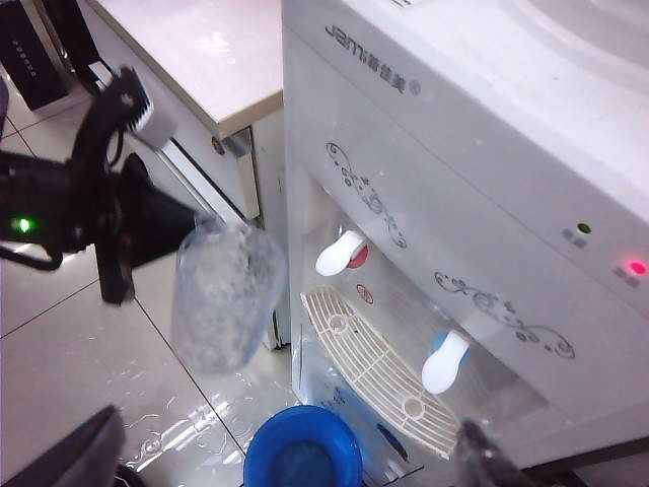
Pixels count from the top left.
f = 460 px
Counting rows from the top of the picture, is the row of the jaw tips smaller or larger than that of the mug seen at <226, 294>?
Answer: larger
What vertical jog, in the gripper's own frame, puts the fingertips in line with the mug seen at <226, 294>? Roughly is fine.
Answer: down: 0.11 m
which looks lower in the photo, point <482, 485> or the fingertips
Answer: point <482, 485>
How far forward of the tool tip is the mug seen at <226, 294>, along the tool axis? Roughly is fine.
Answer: 0.18 m
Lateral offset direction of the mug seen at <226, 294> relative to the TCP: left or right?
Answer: left
